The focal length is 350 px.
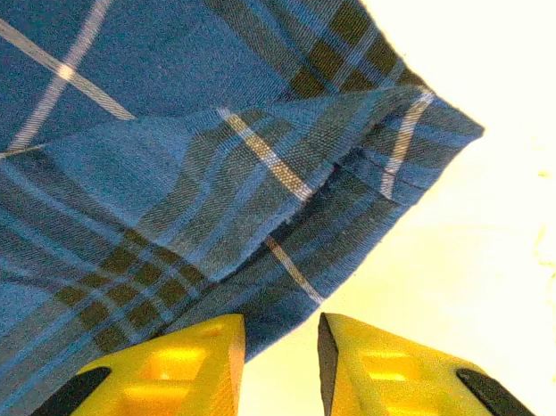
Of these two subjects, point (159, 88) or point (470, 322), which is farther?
point (470, 322)

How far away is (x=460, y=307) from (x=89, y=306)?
129 millimetres

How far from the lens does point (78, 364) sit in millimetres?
103

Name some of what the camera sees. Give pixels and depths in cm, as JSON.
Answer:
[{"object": "blue shirt", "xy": [219, 199], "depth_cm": 8.5}]

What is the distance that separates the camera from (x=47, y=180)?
87 mm

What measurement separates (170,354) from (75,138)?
58 millimetres

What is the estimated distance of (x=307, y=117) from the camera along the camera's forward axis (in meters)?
0.079

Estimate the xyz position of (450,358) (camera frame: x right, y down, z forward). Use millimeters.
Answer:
(34, 29, 68)

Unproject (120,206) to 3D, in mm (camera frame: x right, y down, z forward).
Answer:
(-39, 0, 87)

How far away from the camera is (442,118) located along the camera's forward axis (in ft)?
0.267

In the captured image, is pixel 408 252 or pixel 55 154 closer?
pixel 55 154

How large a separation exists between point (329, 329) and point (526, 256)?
93 mm

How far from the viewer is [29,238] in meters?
0.090

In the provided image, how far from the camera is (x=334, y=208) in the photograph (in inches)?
3.87

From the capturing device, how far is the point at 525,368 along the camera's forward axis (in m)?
0.144

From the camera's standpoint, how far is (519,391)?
0.483 feet

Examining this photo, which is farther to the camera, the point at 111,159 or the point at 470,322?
the point at 470,322

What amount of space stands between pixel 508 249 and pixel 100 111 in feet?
0.468
